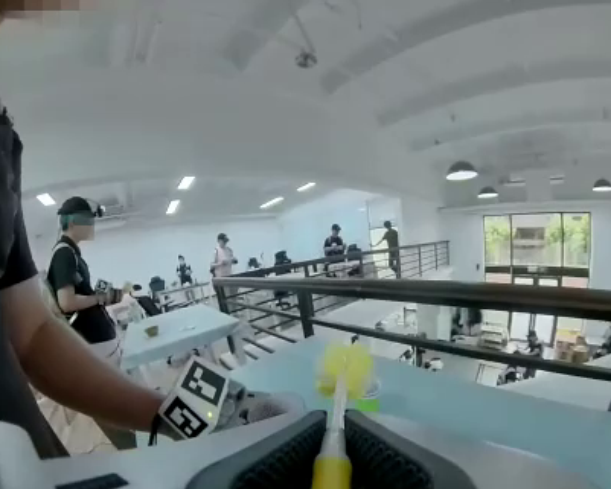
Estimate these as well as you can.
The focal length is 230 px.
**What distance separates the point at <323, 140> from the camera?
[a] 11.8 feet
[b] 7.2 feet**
a

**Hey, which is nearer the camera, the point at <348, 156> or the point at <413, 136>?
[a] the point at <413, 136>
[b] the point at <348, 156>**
b

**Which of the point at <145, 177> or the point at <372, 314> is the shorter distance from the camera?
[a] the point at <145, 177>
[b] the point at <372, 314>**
a

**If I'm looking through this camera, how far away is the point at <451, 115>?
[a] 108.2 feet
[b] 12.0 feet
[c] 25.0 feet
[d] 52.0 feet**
b

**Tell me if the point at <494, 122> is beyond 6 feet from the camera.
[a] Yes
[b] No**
a

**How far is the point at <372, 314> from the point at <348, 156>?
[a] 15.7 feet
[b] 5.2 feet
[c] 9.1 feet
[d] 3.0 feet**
c

